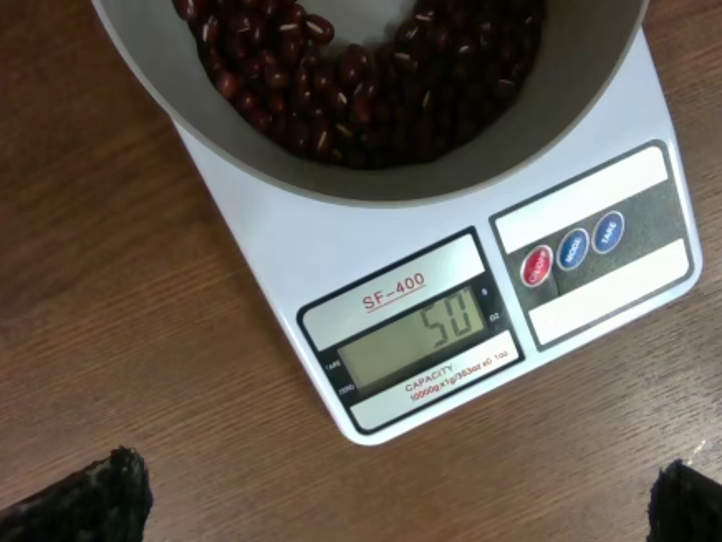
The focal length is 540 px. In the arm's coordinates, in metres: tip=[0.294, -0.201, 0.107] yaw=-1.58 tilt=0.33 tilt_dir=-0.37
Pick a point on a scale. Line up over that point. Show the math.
Scale: at (433, 297)
Where the gripper would land: (374, 354)
Gap right in the picture ≈ 0.021 m
Gap up in the picture ≈ 0.020 m
Picture right, in the arm's axes = (cos(yaw), sin(yaw)) = (cos(-1.58), sin(-1.58)) = (-0.009, -1.000)
Picture up, in the arm's axes = (-sin(yaw), cos(yaw)) = (1.000, -0.009)
Move = gap right × picture right + gap up × picture up = 0.021 × (-0.009, -1.000) + 0.020 × (1.000, -0.009) = (0.020, -0.021) m
Target = tip + move = (0.294, -0.201) + (0.020, -0.021) = (0.314, -0.222) m
Distance to move = √(0.020² + (-0.021)²) = 0.029 m
Lined up already (within 0.02 m)? 0.029 ≥ 0.02, so no
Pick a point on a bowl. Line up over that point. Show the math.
Bowl: at (592, 25)
Where the gripper would land: (374, 354)
Gap right in the picture ≈ 0.053 m
Gap up in the picture ≈ 0.097 m
Picture right, in the arm's axes = (cos(yaw), sin(yaw)) = (cos(-1.58), sin(-1.58)) = (-0.009, -1.000)
Picture up, in the arm's axes = (-sin(yaw), cos(yaw)) = (1.000, -0.009)
Move = gap right × picture right + gap up × picture up = 0.053 × (-0.009, -1.000) + 0.097 × (1.000, -0.009) = (0.097, -0.054) m
Target = tip + move = (0.294, -0.201) + (0.097, -0.054) = (0.391, -0.255) m
Distance to move = √(0.097² + (-0.054)²) = 0.111 m
Lined up already (within 0.02 m)? 0.111 ≥ 0.02, so no
